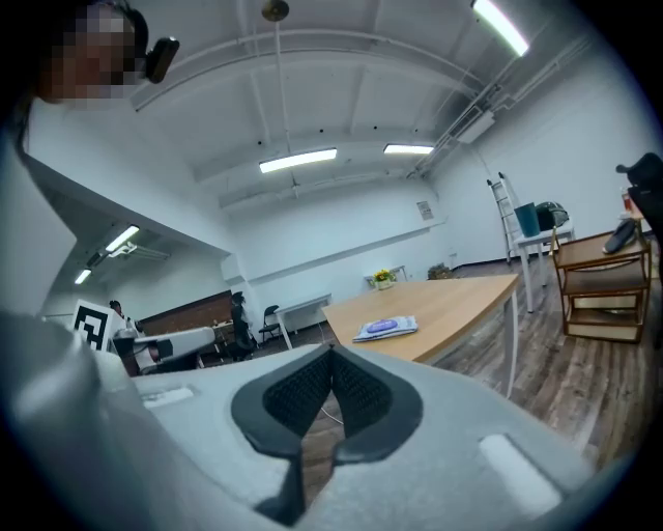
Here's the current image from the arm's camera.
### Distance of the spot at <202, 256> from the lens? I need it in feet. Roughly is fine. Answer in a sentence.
Its depth is about 10 feet.

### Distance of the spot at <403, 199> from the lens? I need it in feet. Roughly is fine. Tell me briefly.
Maybe 13 feet.

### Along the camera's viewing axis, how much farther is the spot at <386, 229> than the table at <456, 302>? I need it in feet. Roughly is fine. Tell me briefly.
Around 11 feet, I think.

